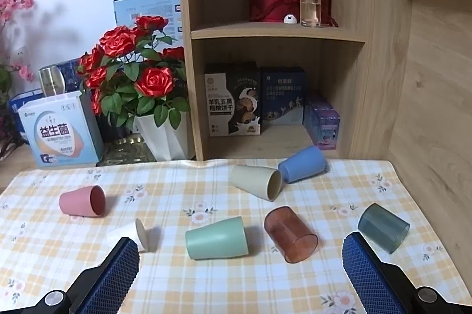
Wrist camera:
Suppose the red cup at (x=87, y=202) leans over sideways onto the beige cup at (x=263, y=182). Which side of the red cup at (x=87, y=202) should be propped, left or right, camera's view?
Right.
Sorting items by how far they are from the camera, farthest first, does the blue cup at (x=305, y=163) come after the brown translucent cup at (x=293, y=238)?
No.
If the frame were rotated by one half-turn, where would the blue cup at (x=305, y=163) sit relative to the red cup at (x=87, y=202), left or right?
Left.
